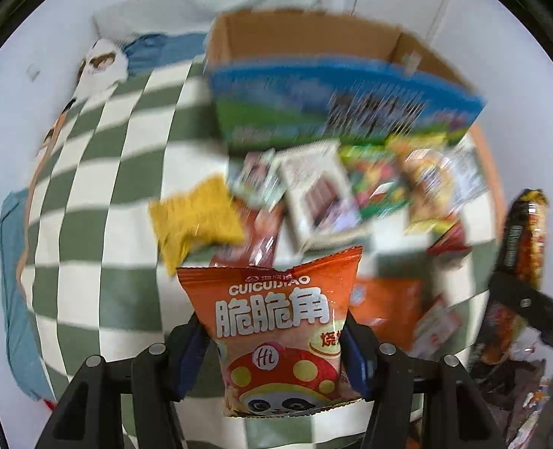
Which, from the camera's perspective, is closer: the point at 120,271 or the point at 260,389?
the point at 260,389

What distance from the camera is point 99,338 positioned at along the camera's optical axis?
0.198m

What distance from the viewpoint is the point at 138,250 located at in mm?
243

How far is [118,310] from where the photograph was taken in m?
0.215

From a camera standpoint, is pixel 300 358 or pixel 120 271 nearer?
pixel 300 358

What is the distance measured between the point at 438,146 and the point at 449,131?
0.097ft

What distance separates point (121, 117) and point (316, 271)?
1.337 feet

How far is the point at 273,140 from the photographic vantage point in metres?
0.226

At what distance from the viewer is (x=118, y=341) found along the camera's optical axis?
19.9 centimetres

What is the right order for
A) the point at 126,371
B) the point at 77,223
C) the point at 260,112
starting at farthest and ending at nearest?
the point at 77,223, the point at 260,112, the point at 126,371

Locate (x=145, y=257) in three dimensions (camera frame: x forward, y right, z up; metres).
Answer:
(0.241, -0.154, -0.036)

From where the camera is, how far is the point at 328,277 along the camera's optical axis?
86mm

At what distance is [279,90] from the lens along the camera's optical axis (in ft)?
0.551

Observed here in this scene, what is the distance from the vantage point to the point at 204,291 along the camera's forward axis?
0.089 meters

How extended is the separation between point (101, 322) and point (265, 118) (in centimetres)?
29.6

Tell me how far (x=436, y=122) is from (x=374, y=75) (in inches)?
4.53

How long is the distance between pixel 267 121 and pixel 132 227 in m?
0.203

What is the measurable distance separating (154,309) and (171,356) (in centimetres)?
19.1

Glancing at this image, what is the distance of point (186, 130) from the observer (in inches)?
11.29

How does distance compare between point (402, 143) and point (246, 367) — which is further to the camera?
point (402, 143)

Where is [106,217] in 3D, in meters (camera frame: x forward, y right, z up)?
(0.248, -0.226, 0.014)

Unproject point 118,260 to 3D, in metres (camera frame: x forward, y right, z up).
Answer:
(0.235, -0.195, -0.041)

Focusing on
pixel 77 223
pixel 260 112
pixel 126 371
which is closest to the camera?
pixel 126 371
